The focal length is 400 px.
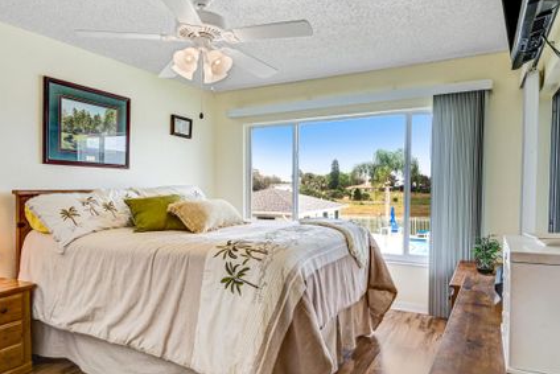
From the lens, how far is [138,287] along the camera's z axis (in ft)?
7.45

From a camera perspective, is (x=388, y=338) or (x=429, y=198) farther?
(x=429, y=198)

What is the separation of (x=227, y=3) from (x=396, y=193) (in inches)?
101

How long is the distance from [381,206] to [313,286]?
2.28m

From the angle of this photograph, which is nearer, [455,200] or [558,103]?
[558,103]

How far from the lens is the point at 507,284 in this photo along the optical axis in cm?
99

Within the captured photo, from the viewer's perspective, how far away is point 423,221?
3.98m

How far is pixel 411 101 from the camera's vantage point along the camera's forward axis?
12.8ft

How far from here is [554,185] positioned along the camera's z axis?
2518mm

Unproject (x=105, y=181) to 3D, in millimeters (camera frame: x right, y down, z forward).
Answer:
(-1604, -52, 3612)

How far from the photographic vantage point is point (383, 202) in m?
4.21

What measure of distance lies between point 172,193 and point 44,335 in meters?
1.49

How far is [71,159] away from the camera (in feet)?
10.9

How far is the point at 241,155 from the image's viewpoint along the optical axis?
492 cm

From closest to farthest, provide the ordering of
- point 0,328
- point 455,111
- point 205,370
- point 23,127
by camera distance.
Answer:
point 205,370, point 0,328, point 23,127, point 455,111

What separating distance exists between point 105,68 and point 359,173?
274 cm

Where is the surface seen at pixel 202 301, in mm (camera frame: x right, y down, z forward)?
(-398, 588, 2059)

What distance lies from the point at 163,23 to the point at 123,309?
1.93 m

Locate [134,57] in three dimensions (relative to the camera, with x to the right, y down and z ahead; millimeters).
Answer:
(-1337, -1187, 3581)

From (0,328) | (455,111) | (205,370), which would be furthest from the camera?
(455,111)

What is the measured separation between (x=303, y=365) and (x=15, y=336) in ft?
6.12

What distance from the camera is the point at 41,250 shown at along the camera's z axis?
2.69m

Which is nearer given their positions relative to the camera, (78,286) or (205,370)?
(205,370)
